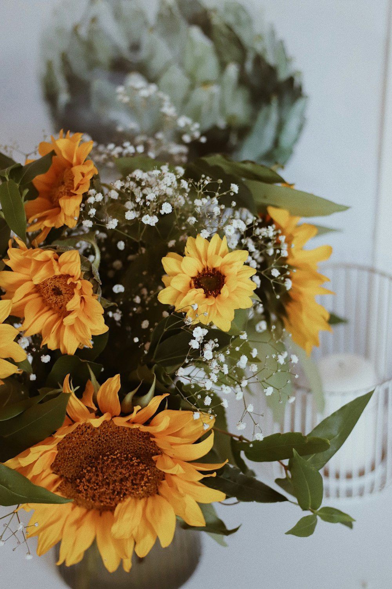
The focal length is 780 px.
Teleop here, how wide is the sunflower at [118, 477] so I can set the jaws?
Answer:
It measures about 12.1 cm.
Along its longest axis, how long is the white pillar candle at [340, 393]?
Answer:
around 11.0 cm
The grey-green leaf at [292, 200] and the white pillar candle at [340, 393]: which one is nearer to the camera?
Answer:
Looks like the grey-green leaf.
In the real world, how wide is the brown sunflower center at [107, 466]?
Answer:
About 6.8 cm.
